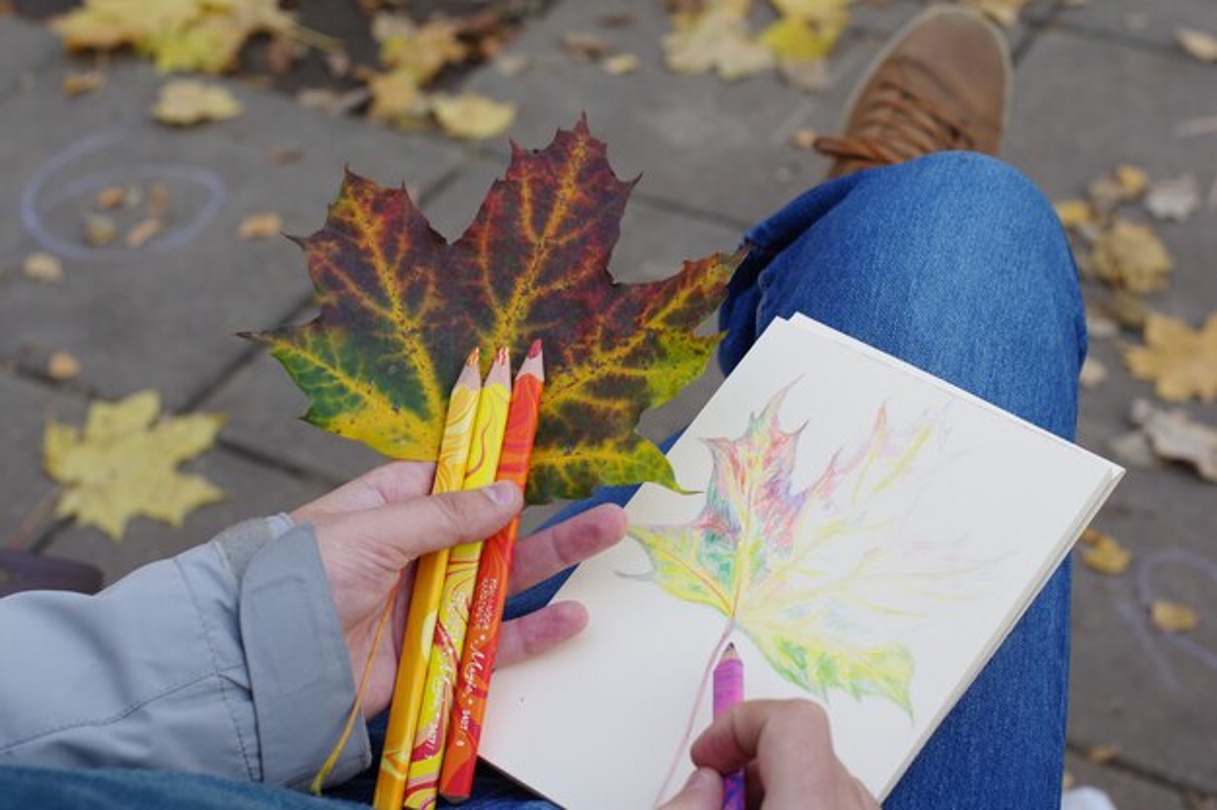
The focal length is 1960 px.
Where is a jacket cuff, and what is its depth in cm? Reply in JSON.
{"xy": [296, 661], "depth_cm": 66.8}
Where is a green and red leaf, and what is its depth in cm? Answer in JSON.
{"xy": [500, 303], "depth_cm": 72.5}
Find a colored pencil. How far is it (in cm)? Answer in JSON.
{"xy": [490, 593], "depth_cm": 69.9}
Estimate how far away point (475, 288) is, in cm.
72.5
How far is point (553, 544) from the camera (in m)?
0.713
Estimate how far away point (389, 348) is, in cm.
71.6
